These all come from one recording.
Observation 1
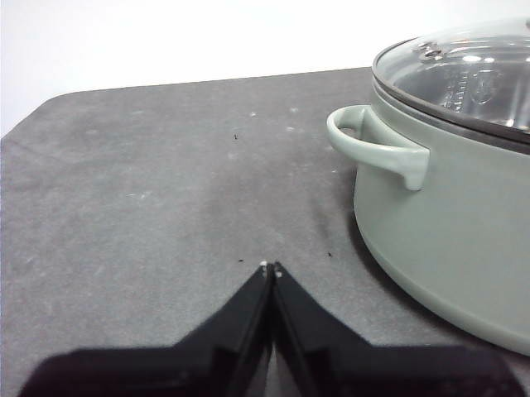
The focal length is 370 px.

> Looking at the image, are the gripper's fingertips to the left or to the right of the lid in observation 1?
left
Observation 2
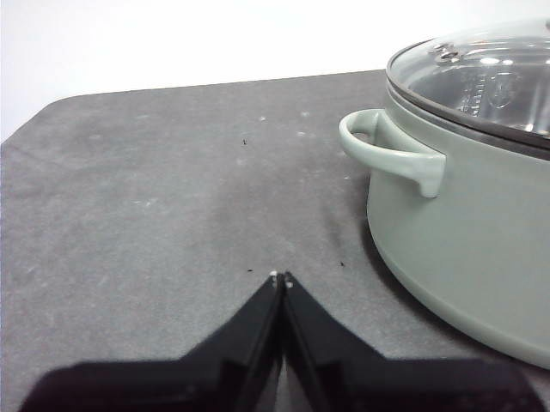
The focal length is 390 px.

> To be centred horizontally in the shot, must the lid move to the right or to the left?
left
